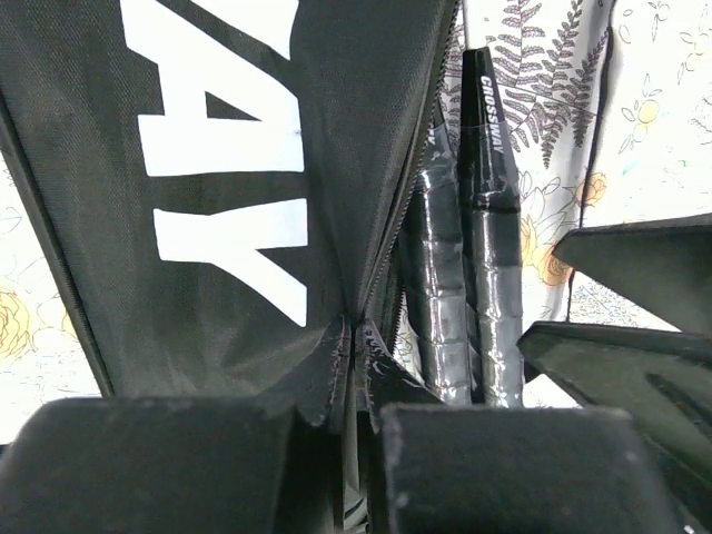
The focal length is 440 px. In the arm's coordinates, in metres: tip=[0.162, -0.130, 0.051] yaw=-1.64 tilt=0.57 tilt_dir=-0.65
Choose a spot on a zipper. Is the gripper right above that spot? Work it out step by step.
Zipper: at (386, 319)
Where the gripper would land: (334, 300)
Gap right in the picture ≈ 0.024 m
Gap up in the picture ≈ -0.015 m
Picture right, in the arm's axes = (cos(yaw), sin(yaw)) = (cos(-1.64), sin(-1.64)) = (-0.069, -0.998)
Picture up, in the arm's axes = (-sin(yaw), cos(yaw)) = (0.998, -0.069)
Move = gap right × picture right + gap up × picture up = 0.024 × (-0.069, -0.998) + (-0.015) × (0.998, -0.069) = (-0.017, -0.023) m
New position = tip + move = (0.162, -0.130) + (-0.017, -0.023) = (0.145, -0.153) m
Distance to move = √((-0.017)² + (-0.023)²) = 0.029 m
Lined up (within 0.02 m)? 0.029 ≥ 0.02, so no
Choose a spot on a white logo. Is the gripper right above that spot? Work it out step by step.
White logo: at (184, 144)
Where the gripper would land: (334, 300)
Gap right in the picture ≈ -0.047 m
Gap up in the picture ≈ 0.060 m
Picture right, in the arm's axes = (cos(yaw), sin(yaw)) = (cos(-1.64), sin(-1.64)) = (-0.069, -0.998)
Picture up, in the arm's axes = (-sin(yaw), cos(yaw)) = (0.998, -0.069)
Move = gap right × picture right + gap up × picture up = -0.047 × (-0.069, -0.998) + 0.060 × (0.998, -0.069) = (0.063, 0.043) m
New position = tip + move = (0.162, -0.130) + (0.063, 0.043) = (0.225, -0.087) m
Distance to move = √(0.063² + 0.043²) = 0.076 m
Lined up (within 0.02 m)? 0.076 ≥ 0.02, so no
